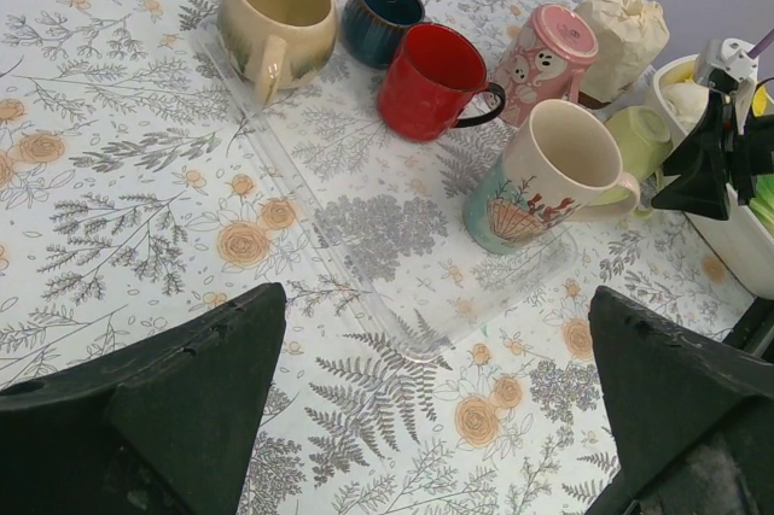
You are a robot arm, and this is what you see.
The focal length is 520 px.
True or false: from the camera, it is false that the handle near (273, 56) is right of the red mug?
True.
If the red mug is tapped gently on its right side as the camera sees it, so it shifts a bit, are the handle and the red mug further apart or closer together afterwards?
Closer together.
